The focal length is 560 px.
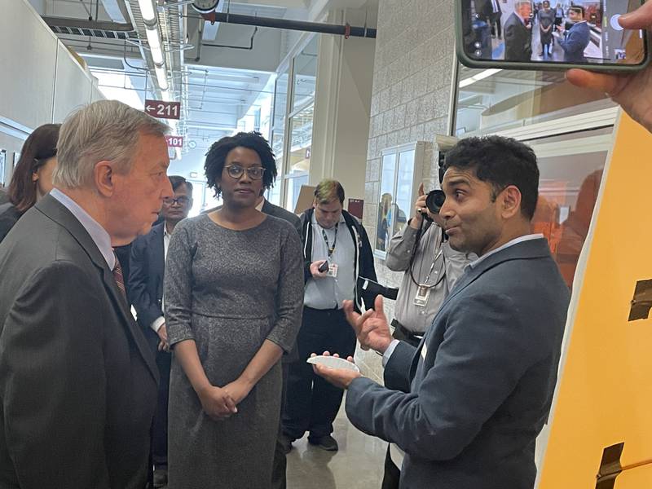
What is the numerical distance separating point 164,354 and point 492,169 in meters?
2.24

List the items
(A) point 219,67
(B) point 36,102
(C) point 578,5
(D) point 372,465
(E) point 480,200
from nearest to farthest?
(C) point 578,5 → (E) point 480,200 → (D) point 372,465 → (B) point 36,102 → (A) point 219,67

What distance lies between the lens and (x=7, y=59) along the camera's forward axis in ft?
16.3

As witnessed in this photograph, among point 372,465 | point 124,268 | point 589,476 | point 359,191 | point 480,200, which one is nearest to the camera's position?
point 589,476

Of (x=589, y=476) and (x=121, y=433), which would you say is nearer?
(x=589, y=476)

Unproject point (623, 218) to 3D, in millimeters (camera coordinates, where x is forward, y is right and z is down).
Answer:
(711, 376, -33)

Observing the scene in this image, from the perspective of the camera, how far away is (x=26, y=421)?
40.0 inches

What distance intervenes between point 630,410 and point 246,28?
11.5 m

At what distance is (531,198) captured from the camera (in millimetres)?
1378

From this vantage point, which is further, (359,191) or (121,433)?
(359,191)

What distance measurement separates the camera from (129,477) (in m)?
1.27

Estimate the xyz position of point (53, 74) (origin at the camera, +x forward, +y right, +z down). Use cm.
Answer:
(697, -337, -210)

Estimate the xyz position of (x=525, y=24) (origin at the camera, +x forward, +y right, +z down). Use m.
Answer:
(0.63, 0.22, -0.25)

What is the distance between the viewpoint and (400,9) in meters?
4.77

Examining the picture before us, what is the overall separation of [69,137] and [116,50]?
1179cm

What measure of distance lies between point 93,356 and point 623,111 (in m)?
0.97

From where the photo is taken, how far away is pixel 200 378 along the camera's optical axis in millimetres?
2029

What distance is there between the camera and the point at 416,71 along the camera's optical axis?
4.32 m

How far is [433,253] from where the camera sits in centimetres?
283

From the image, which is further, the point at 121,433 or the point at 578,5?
the point at 121,433

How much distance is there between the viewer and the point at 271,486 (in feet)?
7.93

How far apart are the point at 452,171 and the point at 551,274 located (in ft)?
1.17

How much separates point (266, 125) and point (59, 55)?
9826 mm
